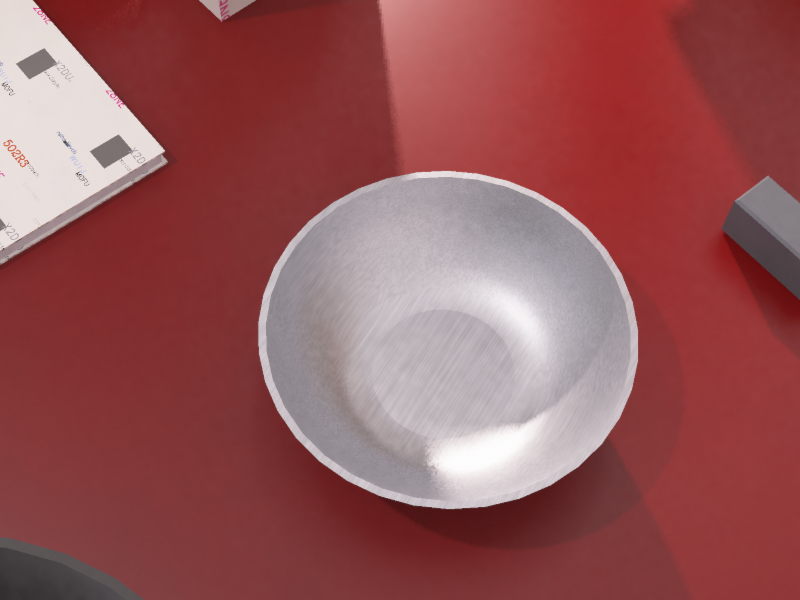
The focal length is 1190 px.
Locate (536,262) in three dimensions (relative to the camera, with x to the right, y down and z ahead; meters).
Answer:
(0.059, -0.016, 0.513)

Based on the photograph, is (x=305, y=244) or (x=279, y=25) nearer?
(x=305, y=244)

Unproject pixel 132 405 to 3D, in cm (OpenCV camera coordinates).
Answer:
(-11.2, 4.4, 50.1)

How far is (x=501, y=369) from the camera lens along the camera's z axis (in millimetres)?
508

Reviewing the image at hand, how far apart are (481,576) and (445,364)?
0.09 metres

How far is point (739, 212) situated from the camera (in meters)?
0.53

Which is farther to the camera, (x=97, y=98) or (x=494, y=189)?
(x=97, y=98)

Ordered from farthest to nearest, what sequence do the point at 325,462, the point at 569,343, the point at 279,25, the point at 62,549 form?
1. the point at 279,25
2. the point at 569,343
3. the point at 62,549
4. the point at 325,462

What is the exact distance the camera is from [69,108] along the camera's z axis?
56.5cm

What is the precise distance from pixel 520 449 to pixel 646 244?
0.12 metres

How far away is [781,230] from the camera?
20.43 inches

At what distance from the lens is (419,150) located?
1.863 ft

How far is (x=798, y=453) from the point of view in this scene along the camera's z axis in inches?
19.51

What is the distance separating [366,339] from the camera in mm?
513

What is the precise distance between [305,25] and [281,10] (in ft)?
0.05

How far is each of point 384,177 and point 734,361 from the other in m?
0.18

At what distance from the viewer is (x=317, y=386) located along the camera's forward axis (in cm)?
49.0

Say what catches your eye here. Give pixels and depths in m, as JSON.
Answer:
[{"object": "bowl", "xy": [448, 339], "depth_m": 0.514}]
